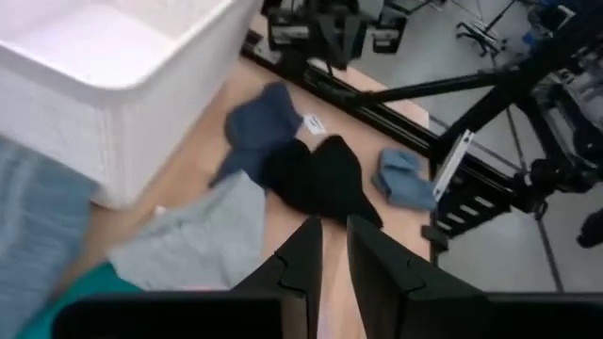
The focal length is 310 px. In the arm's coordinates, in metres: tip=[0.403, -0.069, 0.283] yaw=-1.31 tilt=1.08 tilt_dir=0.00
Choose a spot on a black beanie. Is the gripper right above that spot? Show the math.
Black beanie: pixel (315, 179)
Going straight down, the gripper lands: below the image
Error right in the image ≈ 0.119 m
Error up in the image ≈ 0.223 m
Image right, in the arm's axes = (cos(yaw), sin(yaw)) = (cos(-1.31), sin(-1.31)) = (0.258, -0.966)
Image up, in the arm's axes = (-sin(yaw), cos(yaw)) = (0.966, 0.258)
Move = error right × image right + error up × image up = 0.119 × (0.258, -0.966) + 0.223 × (0.966, 0.258) = (0.246, -0.057) m
Target = tip + move = (0.403, -0.069) + (0.246, -0.057) = (0.649, -0.126) m
Distance to move = √(0.246² + (-0.057)²) = 0.253 m
Lined up (within 0.02 m)? 0.253 ≥ 0.02, so no
